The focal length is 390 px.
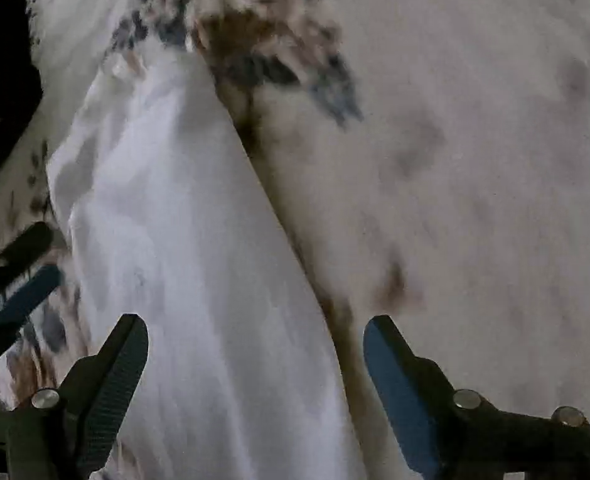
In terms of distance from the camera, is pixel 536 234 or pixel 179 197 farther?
pixel 179 197

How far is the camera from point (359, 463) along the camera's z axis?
0.695 ft

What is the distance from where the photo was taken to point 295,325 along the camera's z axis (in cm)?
22.3

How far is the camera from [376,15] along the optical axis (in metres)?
0.204

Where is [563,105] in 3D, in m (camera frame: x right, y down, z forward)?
(0.147, -0.069, 0.165)

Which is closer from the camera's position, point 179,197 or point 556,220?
point 556,220

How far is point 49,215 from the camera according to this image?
1.092 feet

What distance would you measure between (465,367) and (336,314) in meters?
0.080

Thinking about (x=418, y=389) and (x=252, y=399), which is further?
(x=252, y=399)

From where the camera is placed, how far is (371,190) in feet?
0.693

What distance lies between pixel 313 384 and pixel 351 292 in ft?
0.194

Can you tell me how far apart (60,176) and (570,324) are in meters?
0.413

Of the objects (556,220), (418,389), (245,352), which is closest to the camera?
(418,389)

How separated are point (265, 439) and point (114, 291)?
16.1cm

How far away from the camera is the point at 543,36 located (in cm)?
16.5

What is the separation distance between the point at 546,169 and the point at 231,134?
0.190 meters

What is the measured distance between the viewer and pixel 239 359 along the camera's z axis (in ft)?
0.772

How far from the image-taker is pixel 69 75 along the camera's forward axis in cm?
32.8

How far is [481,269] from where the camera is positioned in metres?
0.187

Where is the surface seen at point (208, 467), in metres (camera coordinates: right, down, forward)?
(-0.060, 0.172, 0.253)

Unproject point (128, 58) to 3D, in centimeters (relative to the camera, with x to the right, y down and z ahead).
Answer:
(-14.3, -15.9, 29.2)

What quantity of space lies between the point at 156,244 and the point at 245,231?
0.237 feet

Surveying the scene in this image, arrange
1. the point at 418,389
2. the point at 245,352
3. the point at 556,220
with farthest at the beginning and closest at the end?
the point at 245,352 → the point at 556,220 → the point at 418,389
